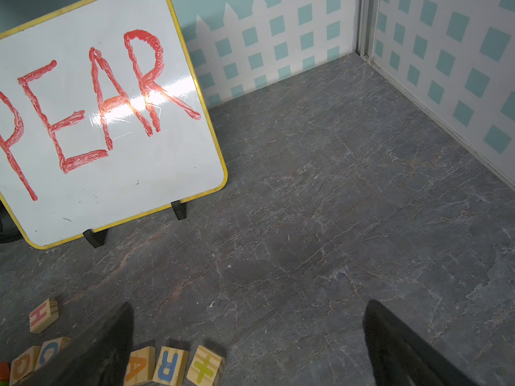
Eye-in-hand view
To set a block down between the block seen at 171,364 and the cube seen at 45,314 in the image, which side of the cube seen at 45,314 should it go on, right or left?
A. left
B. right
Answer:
B. right
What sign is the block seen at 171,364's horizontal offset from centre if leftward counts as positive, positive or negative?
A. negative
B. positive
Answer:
B. positive
